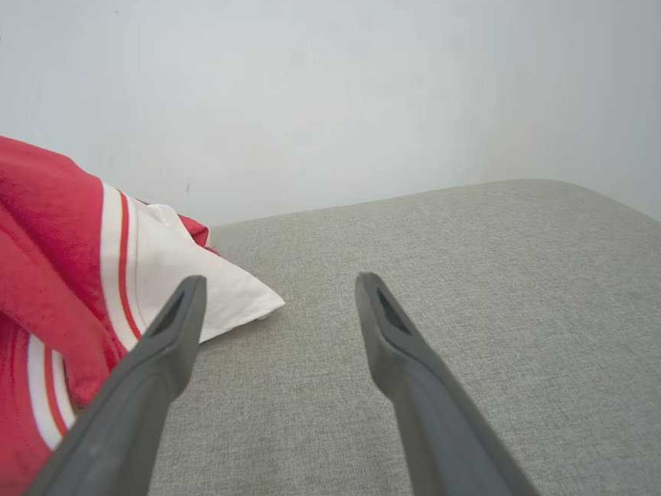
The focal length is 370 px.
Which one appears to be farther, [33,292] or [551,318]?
[551,318]

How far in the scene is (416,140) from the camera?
60.0 cm

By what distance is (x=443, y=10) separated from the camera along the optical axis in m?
0.53

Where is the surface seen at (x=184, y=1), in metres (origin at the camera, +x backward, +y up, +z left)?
(-0.482, 0.317, 0.188)

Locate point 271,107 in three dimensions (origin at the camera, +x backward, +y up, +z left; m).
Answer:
(-0.550, 0.203, 0.086)

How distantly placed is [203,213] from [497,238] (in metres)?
0.44

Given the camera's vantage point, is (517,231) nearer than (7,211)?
No

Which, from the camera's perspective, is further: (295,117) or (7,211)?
(295,117)

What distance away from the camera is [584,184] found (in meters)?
0.66

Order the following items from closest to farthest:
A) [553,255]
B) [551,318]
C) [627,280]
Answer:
1. [551,318]
2. [627,280]
3. [553,255]

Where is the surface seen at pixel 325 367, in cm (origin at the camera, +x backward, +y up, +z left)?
(-22.1, -7.2, 0.3)

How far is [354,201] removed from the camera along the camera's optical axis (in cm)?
62.9

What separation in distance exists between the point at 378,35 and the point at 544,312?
17.35 inches

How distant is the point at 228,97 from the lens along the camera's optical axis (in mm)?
536

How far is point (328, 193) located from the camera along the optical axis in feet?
2.02

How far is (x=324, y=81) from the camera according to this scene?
1.796ft

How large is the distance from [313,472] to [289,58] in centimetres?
51.7

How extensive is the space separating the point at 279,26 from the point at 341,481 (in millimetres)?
535

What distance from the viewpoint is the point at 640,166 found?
660 millimetres

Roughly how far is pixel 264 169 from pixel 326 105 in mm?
130

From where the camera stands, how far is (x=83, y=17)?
0.47 metres

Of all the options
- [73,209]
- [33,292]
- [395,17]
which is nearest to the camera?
[33,292]

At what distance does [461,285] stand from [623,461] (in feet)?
0.45
